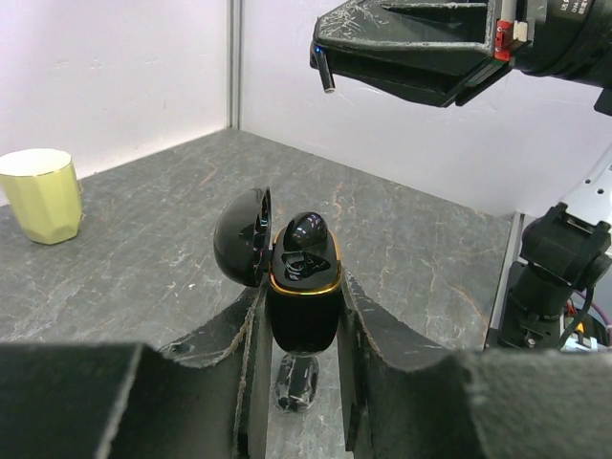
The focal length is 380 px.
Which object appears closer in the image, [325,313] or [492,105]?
[325,313]

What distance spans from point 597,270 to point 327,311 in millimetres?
434

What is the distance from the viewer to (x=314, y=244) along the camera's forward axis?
0.424 ft

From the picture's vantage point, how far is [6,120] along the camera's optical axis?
0.569 metres

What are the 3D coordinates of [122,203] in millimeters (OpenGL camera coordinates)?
(-315, 47, -623)

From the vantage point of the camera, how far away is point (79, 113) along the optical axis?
2.164 ft

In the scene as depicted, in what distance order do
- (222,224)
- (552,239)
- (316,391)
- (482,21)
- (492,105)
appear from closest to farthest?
(222,224), (482,21), (316,391), (552,239), (492,105)

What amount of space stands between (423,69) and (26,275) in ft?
1.675

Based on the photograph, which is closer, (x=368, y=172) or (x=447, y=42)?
(x=447, y=42)

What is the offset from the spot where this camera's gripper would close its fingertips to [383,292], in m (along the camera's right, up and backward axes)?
(0.102, -0.065, -0.369)

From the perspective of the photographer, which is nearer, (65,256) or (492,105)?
(65,256)

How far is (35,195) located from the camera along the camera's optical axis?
1.504ft

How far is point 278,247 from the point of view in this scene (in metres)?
0.128

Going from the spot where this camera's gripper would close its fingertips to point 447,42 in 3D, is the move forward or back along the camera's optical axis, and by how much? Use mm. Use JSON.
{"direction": "forward", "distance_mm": 30}

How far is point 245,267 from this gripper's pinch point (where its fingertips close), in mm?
47

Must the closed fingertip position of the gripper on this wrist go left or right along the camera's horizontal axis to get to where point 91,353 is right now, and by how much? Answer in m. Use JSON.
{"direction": "left", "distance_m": 0.018}

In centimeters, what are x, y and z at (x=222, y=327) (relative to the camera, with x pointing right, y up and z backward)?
(-2.2, -2.3, -9.0)

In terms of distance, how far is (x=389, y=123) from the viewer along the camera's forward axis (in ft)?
2.666

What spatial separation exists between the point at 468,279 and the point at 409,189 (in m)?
0.285

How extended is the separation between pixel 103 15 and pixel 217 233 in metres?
0.718

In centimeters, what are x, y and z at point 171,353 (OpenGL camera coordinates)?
(-2.7, -2.4, -7.2)

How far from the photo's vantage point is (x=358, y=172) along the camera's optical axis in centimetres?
84.2

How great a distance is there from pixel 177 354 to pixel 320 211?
0.612 metres

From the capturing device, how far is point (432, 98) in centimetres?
21.3

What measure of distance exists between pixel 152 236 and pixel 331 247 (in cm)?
49.4

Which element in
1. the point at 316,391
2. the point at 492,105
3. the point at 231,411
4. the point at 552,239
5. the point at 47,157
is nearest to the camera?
the point at 231,411

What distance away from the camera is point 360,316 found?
0.320ft
